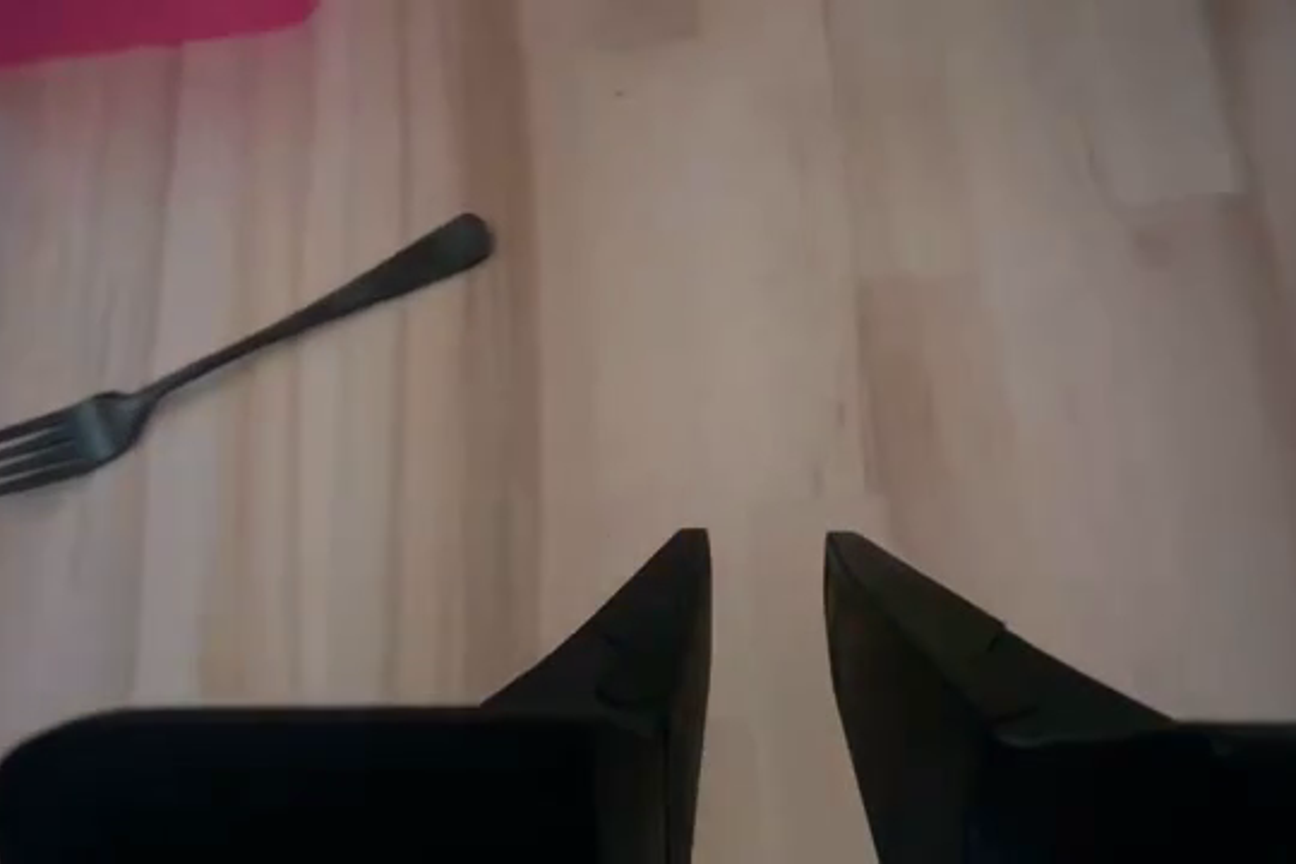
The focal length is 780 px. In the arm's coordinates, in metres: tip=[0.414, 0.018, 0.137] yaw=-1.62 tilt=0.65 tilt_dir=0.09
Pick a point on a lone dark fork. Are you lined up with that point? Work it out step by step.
Lone dark fork: at (186, 370)
Going straight down, the gripper lands at: (799, 628)
Gap right in the picture ≈ -0.215 m
Gap up in the picture ≈ 0.091 m
Picture right, in the arm's axes = (cos(yaw), sin(yaw)) = (cos(-1.62), sin(-1.62)) = (-0.049, -0.999)
Picture up, in the arm's axes = (-sin(yaw), cos(yaw)) = (0.999, -0.049)
Move = gap right · picture right + gap up · picture up = -0.215 · (-0.049, -0.999) + 0.091 · (0.999, -0.049) = (0.101, 0.210) m
Target = tip + move = (0.414, 0.018) + (0.101, 0.210) = (0.515, 0.228) m
Length of the move = √(0.101² + 0.210²) = 0.233 m
Lined up (within 0.02 m)? 0.233 ≥ 0.02, so no
